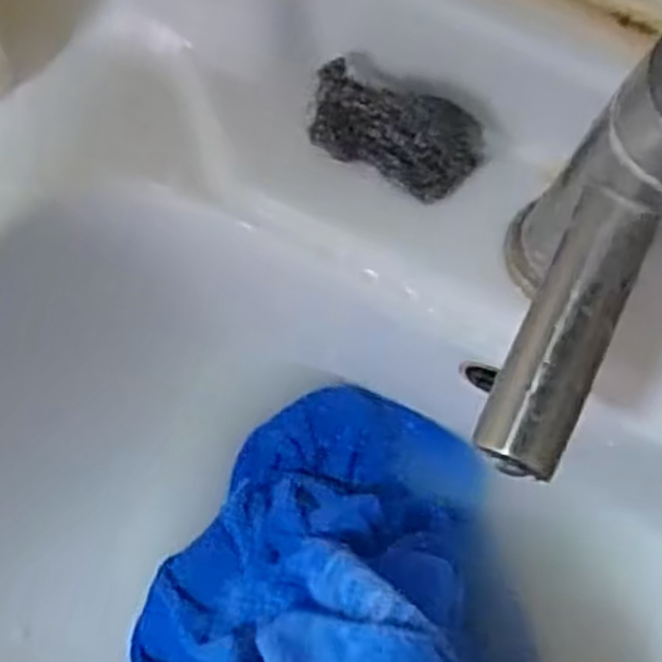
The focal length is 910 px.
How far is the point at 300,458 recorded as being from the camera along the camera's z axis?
503 mm

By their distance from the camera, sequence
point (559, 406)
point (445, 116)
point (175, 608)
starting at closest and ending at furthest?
point (559, 406), point (445, 116), point (175, 608)

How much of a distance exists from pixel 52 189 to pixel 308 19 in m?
0.15

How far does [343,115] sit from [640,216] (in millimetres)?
163

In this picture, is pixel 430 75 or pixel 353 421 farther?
pixel 353 421

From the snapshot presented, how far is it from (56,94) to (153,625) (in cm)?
27.1

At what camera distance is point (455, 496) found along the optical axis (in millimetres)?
499

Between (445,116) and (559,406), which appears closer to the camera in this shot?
(559,406)

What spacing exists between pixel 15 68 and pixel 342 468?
267 millimetres

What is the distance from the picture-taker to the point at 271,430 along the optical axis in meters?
0.51

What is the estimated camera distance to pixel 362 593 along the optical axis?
39.3cm

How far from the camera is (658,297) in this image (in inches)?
16.30

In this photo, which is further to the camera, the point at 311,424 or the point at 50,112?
the point at 311,424

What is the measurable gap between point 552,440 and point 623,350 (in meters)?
0.14

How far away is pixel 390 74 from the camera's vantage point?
1.405 ft

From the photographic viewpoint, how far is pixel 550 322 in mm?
306

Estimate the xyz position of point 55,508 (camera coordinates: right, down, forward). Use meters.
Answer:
(-0.140, 0.090, 0.470)

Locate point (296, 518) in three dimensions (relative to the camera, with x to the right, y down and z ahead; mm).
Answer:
(-17, 95, 467)

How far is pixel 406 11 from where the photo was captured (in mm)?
411

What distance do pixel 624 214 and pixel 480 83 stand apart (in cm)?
14.1

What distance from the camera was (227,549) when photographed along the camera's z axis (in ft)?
1.57

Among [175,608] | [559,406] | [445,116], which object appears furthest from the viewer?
[175,608]

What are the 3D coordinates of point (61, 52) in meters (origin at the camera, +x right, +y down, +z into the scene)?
(-0.133, -0.137, 0.445)
